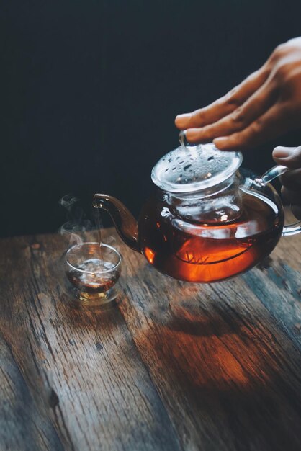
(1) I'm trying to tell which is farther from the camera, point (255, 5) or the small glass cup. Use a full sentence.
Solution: As for point (255, 5) and the small glass cup, the farther away is point (255, 5).
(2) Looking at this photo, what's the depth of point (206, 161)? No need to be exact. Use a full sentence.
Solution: The depth of point (206, 161) is 760 mm.
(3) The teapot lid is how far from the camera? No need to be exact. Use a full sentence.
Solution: The picture puts the teapot lid at a depth of 757 mm.
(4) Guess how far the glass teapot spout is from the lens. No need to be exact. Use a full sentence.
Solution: From where the picture was taken, the glass teapot spout is about 844 mm away.
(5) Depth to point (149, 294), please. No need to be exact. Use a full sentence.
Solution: From the viewpoint of this photo, point (149, 294) is 873 mm away.
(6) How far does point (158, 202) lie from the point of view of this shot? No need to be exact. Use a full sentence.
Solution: The distance from the camera to point (158, 202) is 798 mm.
